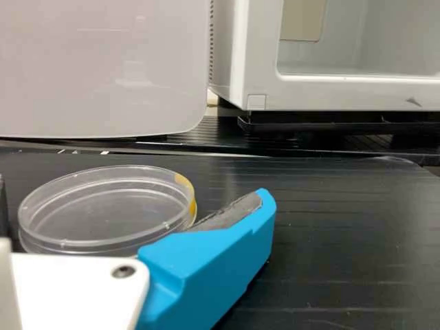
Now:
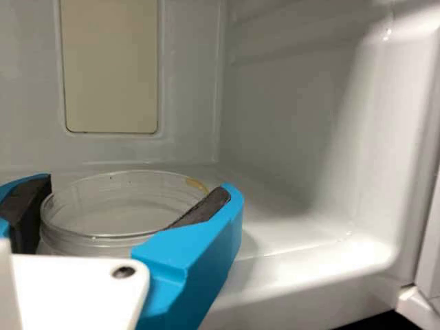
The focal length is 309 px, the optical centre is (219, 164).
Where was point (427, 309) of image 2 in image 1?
out of view
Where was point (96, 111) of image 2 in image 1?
[288, 19]
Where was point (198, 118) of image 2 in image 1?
[350, 25]
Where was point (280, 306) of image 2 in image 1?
[431, 88]
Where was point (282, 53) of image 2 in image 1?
out of view
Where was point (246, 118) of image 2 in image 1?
[393, 21]
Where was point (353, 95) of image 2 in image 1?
out of view
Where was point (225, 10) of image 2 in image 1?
out of view
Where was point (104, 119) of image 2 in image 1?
[291, 25]
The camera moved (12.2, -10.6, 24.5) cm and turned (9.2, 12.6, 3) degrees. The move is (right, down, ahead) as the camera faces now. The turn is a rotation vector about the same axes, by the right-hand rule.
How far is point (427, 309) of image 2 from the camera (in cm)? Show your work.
Match in image 1: out of view, so can't triangulate
Estimated depth: about 16.7 cm
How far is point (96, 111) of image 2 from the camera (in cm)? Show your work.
Match in image 1: (288, 19)
Lens distortion: small
Corrected for the turn = (288, 19) rotated by (-9.2, -12.6, -3) degrees = (211, 77)
Shift in x = 211 - 96 = 115 px
Pixels from centre = 211 - 219 = -8 px
Depth = (focal length * move right - pixels from centre * move ahead) / shift = (309 * 12.2 - (-8) * 24.5) / 115 = (3769.8 - (-196)) / 115 = 3965.8 / 115 = 34.5 cm
